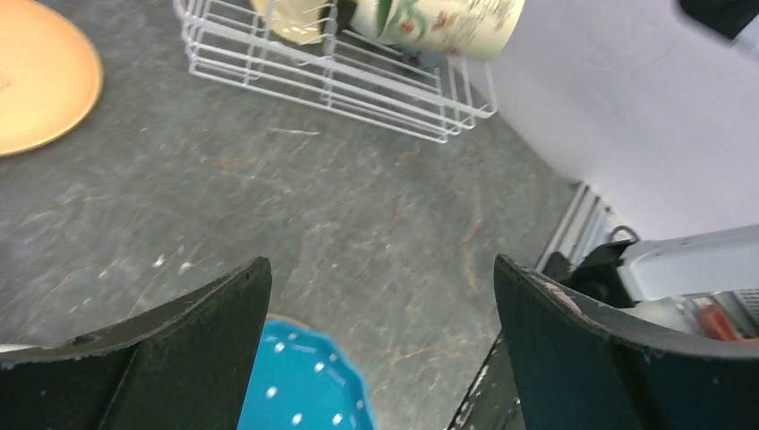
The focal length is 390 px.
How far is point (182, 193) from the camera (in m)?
0.42
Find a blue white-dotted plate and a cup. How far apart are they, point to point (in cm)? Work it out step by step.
Blue white-dotted plate: pixel (307, 387), depth: about 36.5 cm
Cup: pixel (456, 27), depth: about 33.8 cm
Difference across the image: about 35.5 cm
Depth difference = 36.5 - 33.8 = 2.7 cm
Distance = sqrt(difference across the image^2 + depth difference^2) = sqrt(35.5^2 + 2.7^2) = 35.6 cm
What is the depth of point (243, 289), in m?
0.12
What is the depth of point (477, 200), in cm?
61.6
